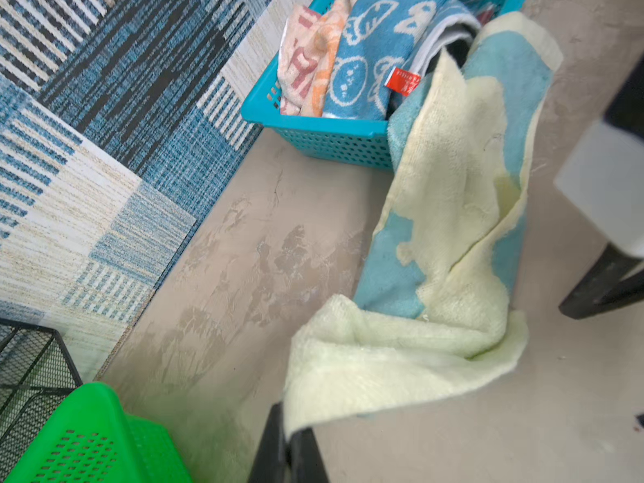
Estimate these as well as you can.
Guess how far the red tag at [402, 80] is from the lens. 242mm
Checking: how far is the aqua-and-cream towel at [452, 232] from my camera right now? 224mm
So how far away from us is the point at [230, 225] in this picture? 414mm
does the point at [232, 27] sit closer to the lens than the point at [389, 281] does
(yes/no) No
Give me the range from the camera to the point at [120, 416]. 221mm
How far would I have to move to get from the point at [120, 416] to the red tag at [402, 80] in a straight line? 364mm
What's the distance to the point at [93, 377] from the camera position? 402mm
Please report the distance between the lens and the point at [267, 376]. 288mm
